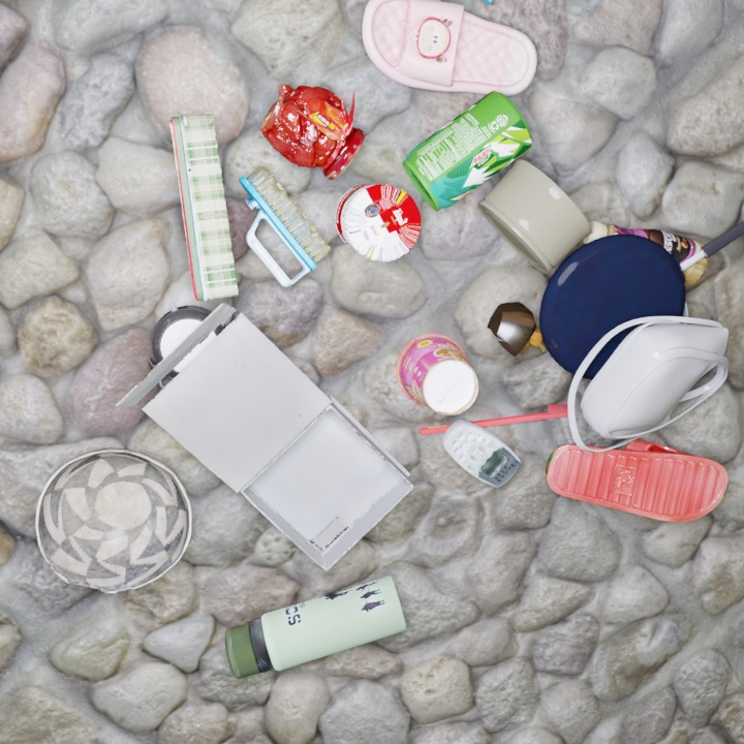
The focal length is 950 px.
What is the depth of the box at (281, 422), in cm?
116.7
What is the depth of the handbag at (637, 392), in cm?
124.9
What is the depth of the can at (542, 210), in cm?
116.6
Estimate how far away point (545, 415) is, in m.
1.27
